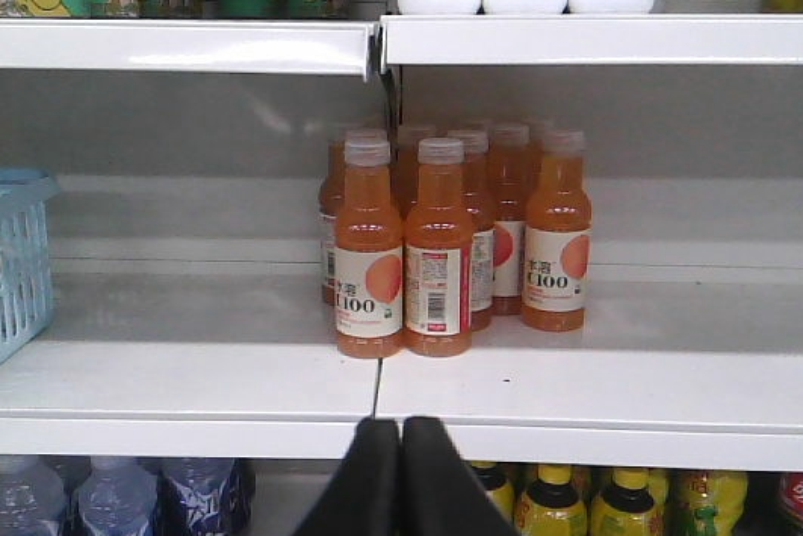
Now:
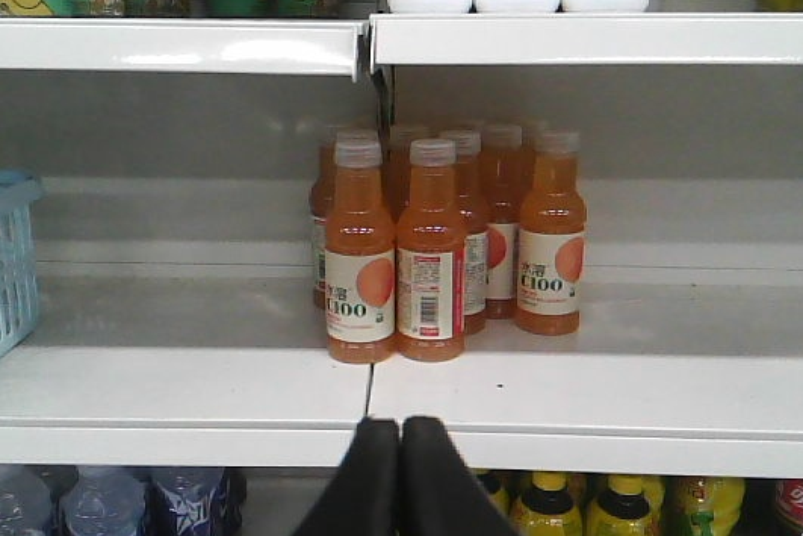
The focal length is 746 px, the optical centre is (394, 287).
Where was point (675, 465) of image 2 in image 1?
[678, 458]
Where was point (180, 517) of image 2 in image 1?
[191, 509]
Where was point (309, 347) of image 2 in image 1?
[318, 342]
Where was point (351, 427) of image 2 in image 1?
[356, 424]
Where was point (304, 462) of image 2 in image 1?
[313, 454]
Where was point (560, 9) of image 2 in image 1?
[566, 11]
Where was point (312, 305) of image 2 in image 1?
[321, 301]
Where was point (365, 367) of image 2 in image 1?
[373, 362]
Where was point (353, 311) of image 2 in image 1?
[361, 306]
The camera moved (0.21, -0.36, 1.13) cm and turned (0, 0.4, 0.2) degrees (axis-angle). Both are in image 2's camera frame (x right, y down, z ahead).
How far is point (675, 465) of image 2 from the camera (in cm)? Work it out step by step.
In image 1: (678, 458)
Lens distortion: small
Corrected for the turn = (678, 458) rotated by (0, -0.4, -0.2) degrees = (673, 457)
Disparity in y = 457 - 465 = -8 px, too small to triangulate
Depth by eye ≈ 56.9 cm
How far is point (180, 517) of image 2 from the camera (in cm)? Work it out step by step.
In image 1: (191, 509)
Lens distortion: small
Corrected for the turn = (191, 509) rotated by (0, -0.4, -0.2) degrees = (186, 510)
Disparity in y = 510 - 517 = -7 px, too small to triangulate
Depth by eye ≈ 77.3 cm
